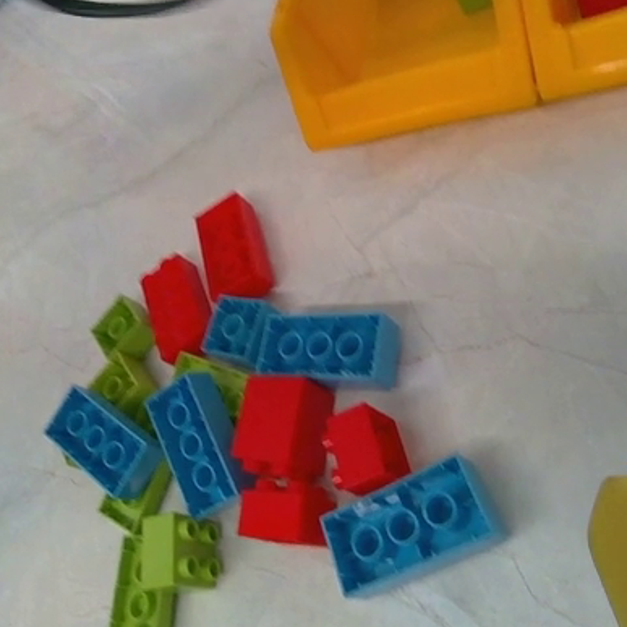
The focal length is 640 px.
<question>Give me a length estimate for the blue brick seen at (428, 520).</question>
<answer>approx. 6.6 cm</answer>
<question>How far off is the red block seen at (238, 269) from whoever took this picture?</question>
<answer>approx. 35.0 cm</answer>
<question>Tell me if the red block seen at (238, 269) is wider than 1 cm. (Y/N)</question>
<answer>Y</answer>
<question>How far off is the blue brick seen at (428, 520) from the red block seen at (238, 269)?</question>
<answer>approx. 16.5 cm</answer>
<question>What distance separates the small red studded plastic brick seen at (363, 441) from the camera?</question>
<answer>approx. 25.5 cm</answer>
